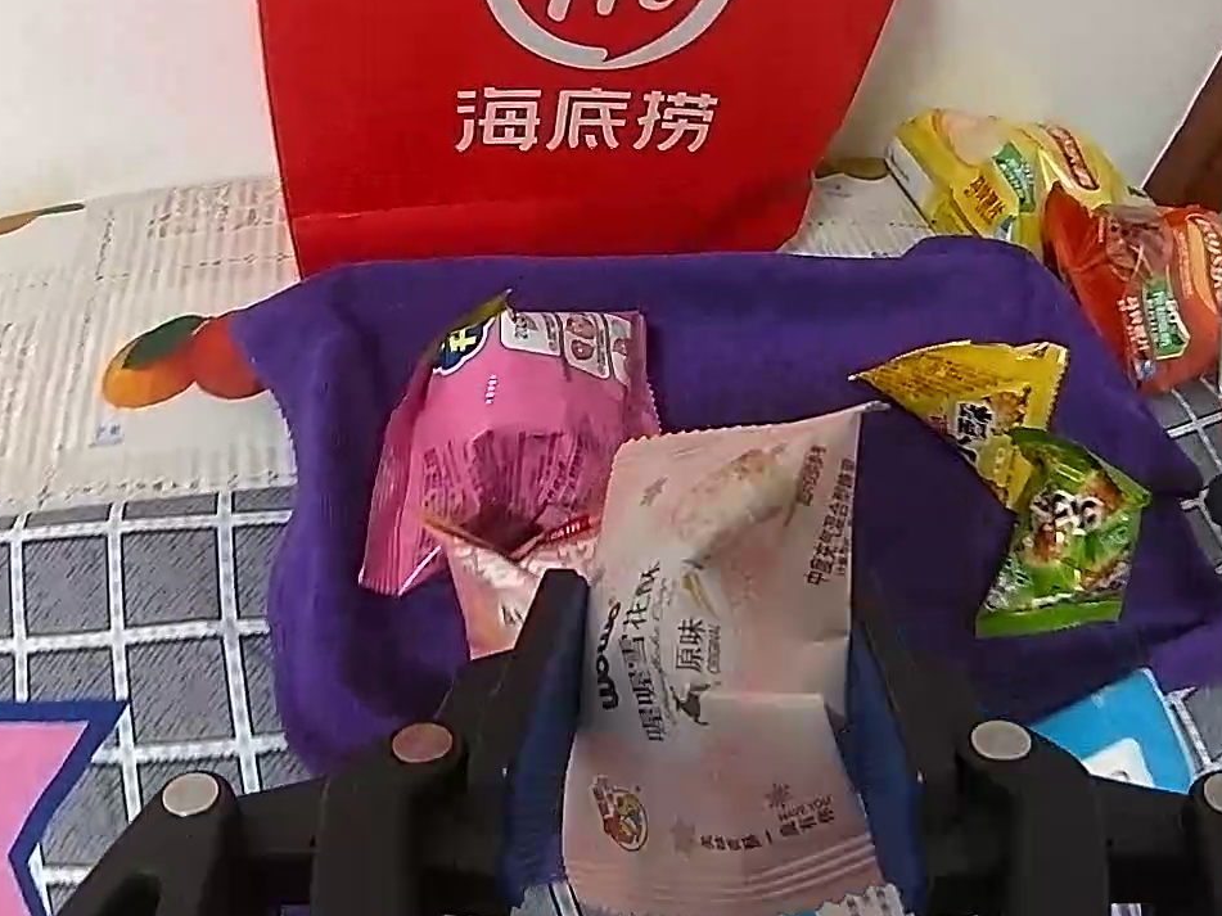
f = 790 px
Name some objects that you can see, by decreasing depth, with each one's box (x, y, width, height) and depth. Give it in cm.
1. yellow snack packet: [887, 109, 241, 147]; 40.1 cm
2. yellow snack packet: [852, 342, 216, 167]; 30.1 cm
3. green snack packet: [975, 428, 175, 209]; 25.6 cm
4. pink snack bag: [360, 302, 299, 293]; 21.7 cm

